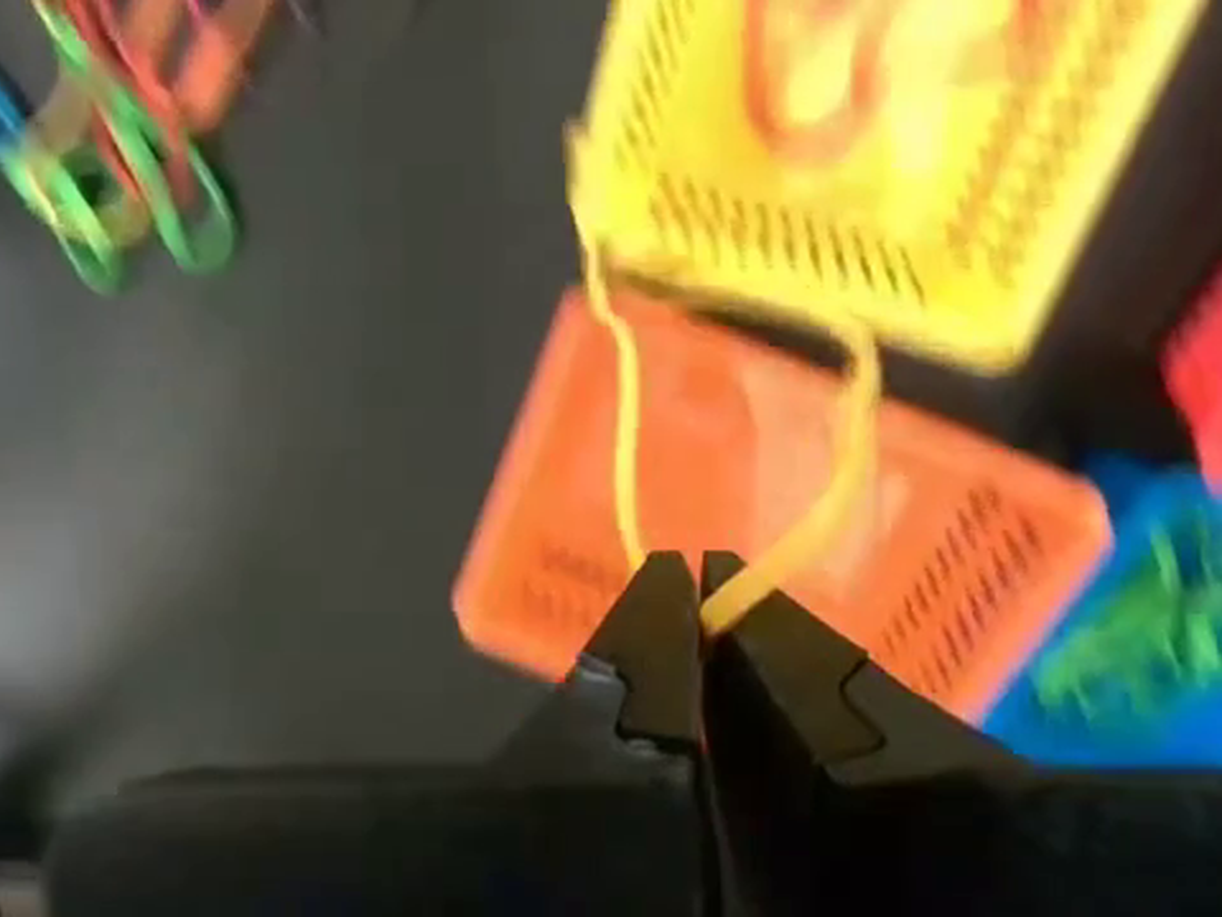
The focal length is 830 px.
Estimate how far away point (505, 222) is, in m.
0.258
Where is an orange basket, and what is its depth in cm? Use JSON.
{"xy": [943, 582], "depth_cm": 26.7}
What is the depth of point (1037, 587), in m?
0.228
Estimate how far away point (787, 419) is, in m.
0.268
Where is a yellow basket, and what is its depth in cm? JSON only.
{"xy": [920, 233], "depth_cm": 24.0}
